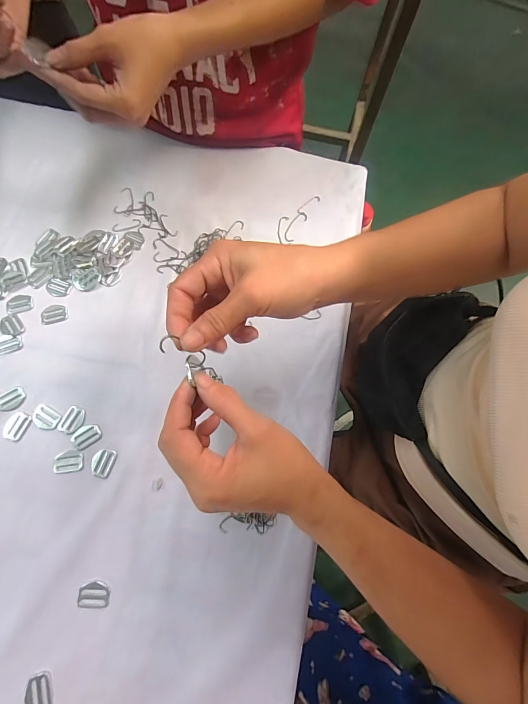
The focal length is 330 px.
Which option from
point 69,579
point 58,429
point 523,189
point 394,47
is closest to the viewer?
point 523,189

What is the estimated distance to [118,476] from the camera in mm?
376

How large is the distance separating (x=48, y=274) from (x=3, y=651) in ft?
1.390

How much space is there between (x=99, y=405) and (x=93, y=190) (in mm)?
314

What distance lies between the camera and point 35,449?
0.383m

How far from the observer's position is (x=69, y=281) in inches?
17.37

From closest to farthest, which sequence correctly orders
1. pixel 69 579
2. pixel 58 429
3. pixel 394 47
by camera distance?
1. pixel 69 579
2. pixel 58 429
3. pixel 394 47

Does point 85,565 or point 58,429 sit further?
point 58,429

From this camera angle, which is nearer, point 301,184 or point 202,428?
point 202,428

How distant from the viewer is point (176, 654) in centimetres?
32.6

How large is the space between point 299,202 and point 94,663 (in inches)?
23.78

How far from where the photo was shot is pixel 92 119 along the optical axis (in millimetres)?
311

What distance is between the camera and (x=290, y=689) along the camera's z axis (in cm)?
31.8

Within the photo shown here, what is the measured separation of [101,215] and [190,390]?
0.387 metres

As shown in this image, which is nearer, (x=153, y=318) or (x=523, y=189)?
(x=523, y=189)

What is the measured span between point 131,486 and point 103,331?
0.650 ft

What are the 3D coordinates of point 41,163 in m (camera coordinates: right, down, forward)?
(-0.333, -0.282, 0.486)

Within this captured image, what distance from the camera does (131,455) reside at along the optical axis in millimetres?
383

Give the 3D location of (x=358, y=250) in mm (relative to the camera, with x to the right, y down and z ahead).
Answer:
(67, -71, 229)

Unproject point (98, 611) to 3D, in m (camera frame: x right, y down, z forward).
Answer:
(-0.172, 0.270, 0.339)

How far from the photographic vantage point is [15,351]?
16.19 inches

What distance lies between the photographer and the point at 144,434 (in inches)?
15.38

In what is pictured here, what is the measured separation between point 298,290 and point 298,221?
0.316 meters
